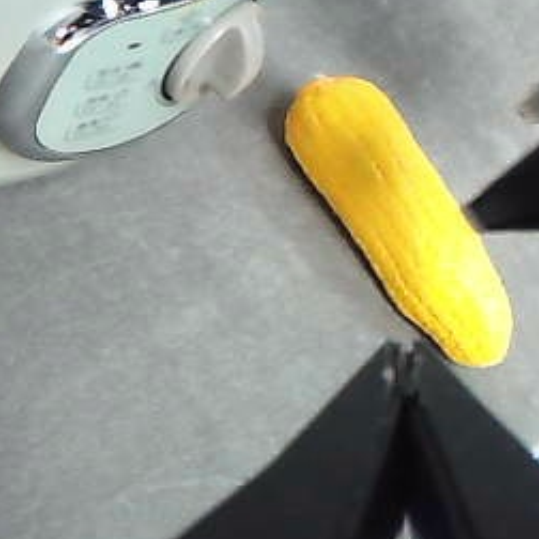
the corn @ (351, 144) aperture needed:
43 mm
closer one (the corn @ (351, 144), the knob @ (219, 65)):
The knob
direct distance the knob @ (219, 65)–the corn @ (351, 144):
89 mm
